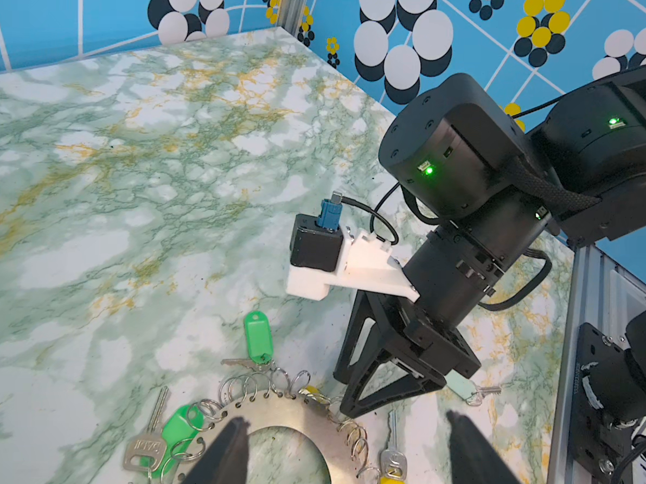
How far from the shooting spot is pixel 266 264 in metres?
0.39

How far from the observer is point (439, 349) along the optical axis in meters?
0.23

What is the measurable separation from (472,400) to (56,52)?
64.0cm

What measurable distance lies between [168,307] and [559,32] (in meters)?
0.65

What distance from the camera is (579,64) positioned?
1.763 feet

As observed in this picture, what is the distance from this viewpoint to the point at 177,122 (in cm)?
47.1

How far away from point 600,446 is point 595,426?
19 mm

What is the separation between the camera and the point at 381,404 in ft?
0.93

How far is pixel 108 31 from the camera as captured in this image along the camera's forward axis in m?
0.52

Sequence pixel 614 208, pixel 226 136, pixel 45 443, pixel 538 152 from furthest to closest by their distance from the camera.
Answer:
pixel 226 136, pixel 45 443, pixel 538 152, pixel 614 208

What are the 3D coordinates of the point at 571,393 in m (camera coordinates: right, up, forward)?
(0.299, -0.170, 0.425)

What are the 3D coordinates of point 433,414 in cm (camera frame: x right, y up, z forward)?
(10.9, -15.6, 35.4)

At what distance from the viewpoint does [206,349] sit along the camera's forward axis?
1.061 ft

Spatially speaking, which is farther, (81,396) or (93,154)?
(93,154)

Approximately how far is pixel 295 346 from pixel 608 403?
0.36 m

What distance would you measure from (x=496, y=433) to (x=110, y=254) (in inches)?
15.97

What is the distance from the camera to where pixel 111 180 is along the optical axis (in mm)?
390

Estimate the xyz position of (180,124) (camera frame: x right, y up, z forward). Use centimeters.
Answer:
(-18.0, 14.2, 47.2)

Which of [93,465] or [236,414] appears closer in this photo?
[93,465]

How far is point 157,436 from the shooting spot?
27.7 centimetres

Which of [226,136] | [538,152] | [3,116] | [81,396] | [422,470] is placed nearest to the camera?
[538,152]

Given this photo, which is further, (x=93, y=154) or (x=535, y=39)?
(x=535, y=39)

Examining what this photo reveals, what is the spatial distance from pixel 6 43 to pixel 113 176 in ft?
0.72
